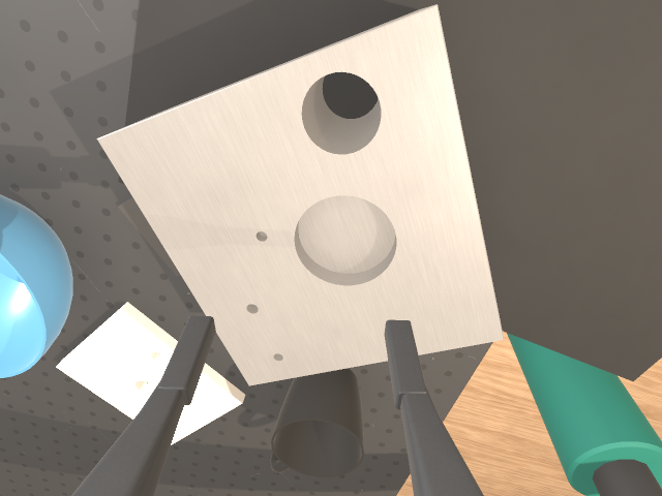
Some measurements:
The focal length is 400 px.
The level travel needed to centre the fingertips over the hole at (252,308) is 62 millimeters.
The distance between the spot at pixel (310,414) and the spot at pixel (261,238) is 161 millimeters.
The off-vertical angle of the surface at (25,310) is 39 deg.
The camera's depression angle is 60 deg.
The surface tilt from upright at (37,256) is 10 deg.
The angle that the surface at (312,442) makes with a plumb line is 5 deg.
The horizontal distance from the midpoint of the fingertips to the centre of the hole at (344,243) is 13 millimeters.
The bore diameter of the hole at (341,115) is 36 millimeters.
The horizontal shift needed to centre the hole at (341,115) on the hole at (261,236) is 76 millimeters.
